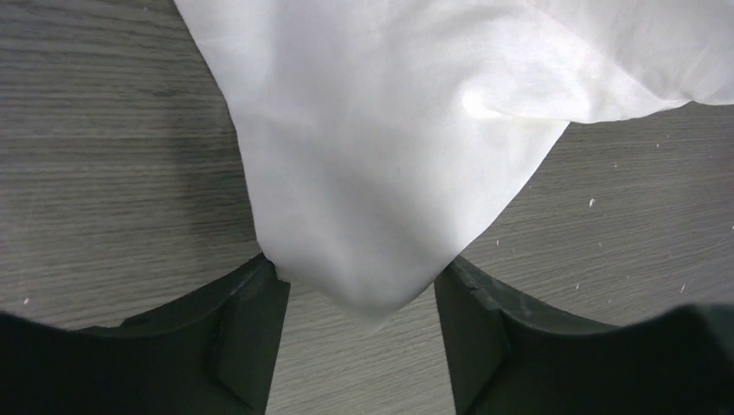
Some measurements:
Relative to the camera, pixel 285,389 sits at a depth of 177 millimeters.
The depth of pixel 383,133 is 157 millimeters.
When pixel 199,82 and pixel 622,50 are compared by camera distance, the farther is pixel 622,50.
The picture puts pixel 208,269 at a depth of 147 millimeters.
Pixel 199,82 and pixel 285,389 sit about 140 millimeters from each other.
